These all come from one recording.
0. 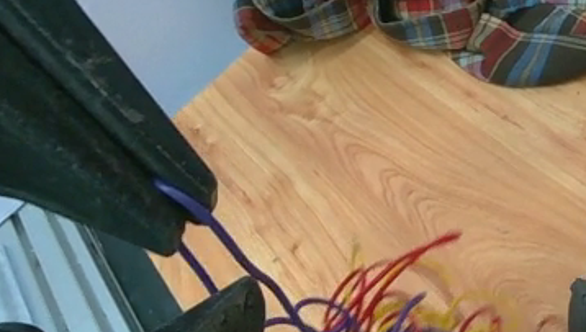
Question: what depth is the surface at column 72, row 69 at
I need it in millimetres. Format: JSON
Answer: {"result_mm": 112}

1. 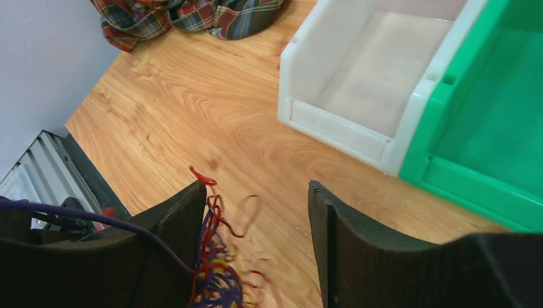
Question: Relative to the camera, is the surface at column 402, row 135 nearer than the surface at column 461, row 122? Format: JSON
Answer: {"result": true}

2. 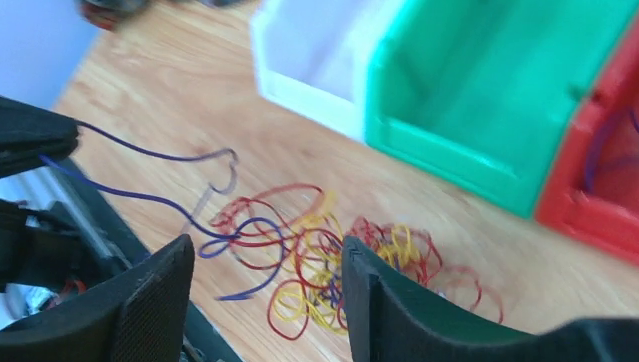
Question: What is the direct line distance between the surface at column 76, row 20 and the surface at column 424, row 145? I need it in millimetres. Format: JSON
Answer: {"result_mm": 613}

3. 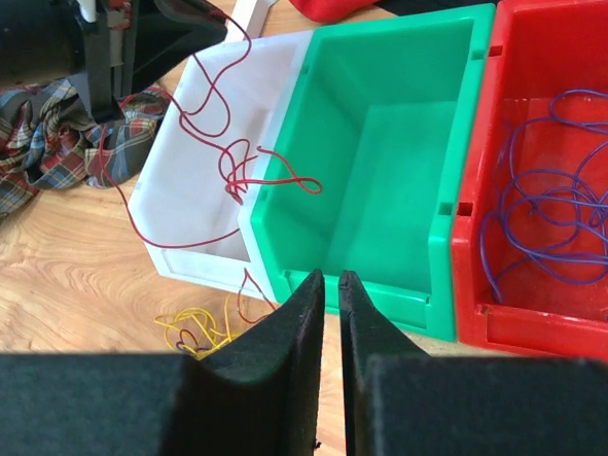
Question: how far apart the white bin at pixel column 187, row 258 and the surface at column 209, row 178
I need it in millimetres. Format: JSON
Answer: {"result_mm": 77}

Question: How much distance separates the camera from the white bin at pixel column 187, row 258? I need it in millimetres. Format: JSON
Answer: {"result_mm": 344}

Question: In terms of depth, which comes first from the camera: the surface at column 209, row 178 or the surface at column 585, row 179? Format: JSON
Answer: {"result": "surface at column 585, row 179"}

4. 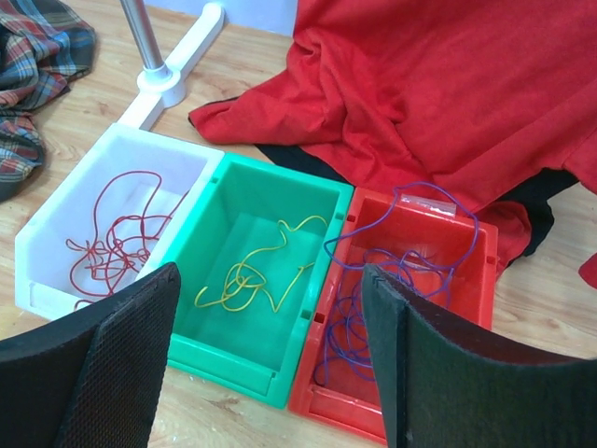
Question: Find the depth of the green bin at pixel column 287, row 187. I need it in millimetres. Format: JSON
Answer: {"result_mm": 358}

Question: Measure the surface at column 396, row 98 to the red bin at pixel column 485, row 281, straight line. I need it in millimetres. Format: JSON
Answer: {"result_mm": 228}

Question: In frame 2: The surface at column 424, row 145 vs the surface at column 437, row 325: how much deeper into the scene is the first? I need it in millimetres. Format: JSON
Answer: {"result_mm": 212}

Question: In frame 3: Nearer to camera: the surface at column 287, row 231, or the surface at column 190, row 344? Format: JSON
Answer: {"result": "surface at column 287, row 231"}

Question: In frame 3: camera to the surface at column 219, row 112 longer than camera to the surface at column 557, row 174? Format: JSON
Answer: {"result": true}

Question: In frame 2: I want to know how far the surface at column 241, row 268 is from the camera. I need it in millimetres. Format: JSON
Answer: {"result_mm": 373}

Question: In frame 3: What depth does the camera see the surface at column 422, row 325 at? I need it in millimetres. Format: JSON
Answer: {"result_mm": 238}

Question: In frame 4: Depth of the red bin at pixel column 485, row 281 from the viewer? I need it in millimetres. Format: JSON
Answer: {"result_mm": 299}

